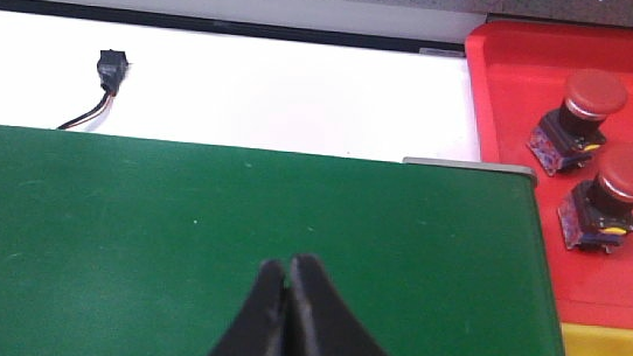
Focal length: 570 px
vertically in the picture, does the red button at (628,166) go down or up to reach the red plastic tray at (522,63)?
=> Up
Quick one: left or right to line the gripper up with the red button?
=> Right
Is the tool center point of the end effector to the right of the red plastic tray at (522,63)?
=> No
